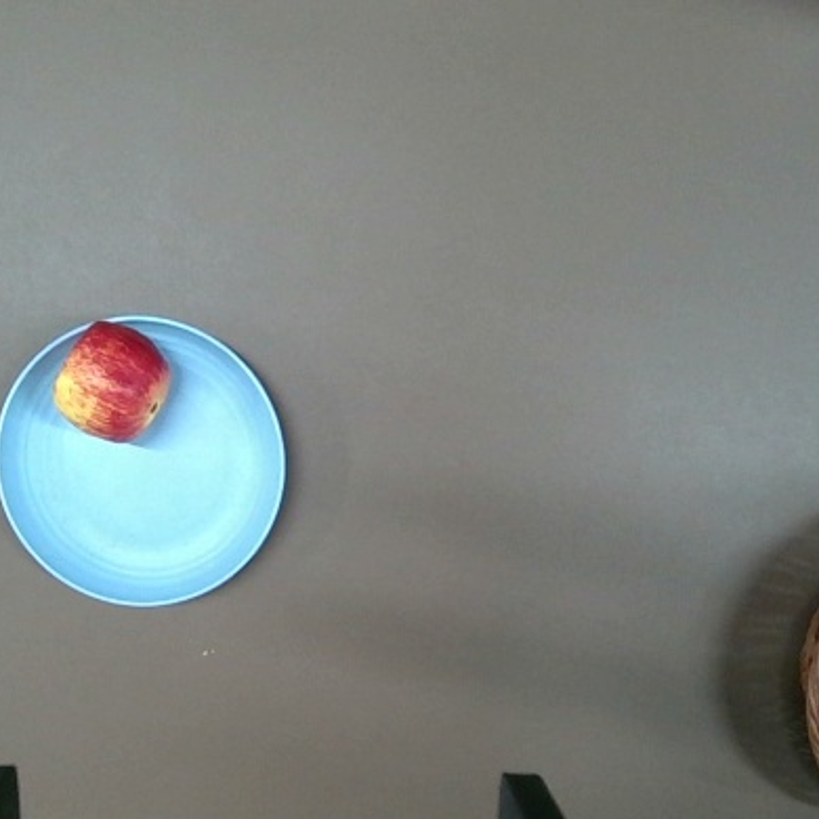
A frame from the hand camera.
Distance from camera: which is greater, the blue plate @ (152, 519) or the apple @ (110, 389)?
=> blue plate
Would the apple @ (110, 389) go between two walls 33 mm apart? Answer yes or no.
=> no
